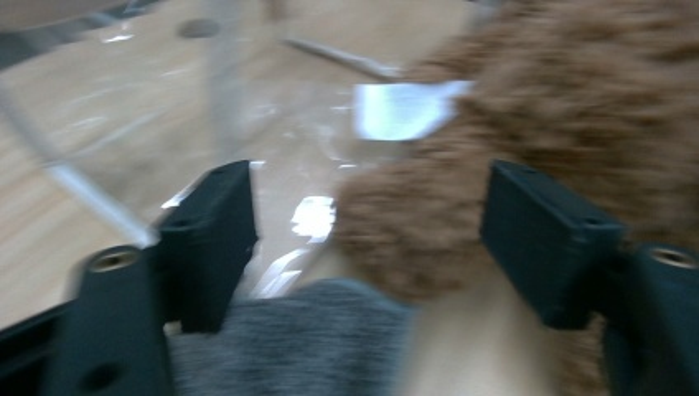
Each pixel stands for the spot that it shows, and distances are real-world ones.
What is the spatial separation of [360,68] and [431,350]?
0.279 metres

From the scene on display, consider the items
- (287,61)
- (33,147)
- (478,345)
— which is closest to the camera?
(478,345)

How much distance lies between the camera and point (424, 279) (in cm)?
21.6

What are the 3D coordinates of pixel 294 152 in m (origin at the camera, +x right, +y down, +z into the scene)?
(-0.045, -0.037, 0.289)

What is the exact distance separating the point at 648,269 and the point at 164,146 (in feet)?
1.001

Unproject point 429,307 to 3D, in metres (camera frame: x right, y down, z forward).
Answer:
(0.047, 0.064, 0.211)

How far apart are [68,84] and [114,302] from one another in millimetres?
369

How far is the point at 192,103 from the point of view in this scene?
0.321 meters

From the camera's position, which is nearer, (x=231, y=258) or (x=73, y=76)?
(x=231, y=258)

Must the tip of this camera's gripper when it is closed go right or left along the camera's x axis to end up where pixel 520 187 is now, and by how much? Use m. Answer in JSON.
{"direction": "right", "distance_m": 0.039}

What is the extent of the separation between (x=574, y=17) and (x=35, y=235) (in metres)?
0.350

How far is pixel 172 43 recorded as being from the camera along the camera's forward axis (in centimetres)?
38.1

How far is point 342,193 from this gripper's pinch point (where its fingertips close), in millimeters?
141

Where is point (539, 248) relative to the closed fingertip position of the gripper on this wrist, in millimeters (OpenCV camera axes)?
(40, 16, -24)

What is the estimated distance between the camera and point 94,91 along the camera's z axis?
32.5 centimetres

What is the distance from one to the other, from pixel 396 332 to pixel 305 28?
353 mm

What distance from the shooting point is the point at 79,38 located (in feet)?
1.243

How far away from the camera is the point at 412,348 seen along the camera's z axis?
19.5 cm

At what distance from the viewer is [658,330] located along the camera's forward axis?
0.056 metres

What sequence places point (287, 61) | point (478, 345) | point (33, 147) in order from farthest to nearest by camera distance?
point (287, 61)
point (33, 147)
point (478, 345)

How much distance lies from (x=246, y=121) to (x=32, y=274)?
17.9 centimetres

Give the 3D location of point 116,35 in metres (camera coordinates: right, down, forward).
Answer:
(-0.254, -0.177, 0.386)

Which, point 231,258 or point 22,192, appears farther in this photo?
point 22,192

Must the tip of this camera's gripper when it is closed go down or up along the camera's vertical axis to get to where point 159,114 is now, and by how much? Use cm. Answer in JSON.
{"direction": "up", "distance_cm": 6.8}

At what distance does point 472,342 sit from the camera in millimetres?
198

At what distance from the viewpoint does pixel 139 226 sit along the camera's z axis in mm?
237
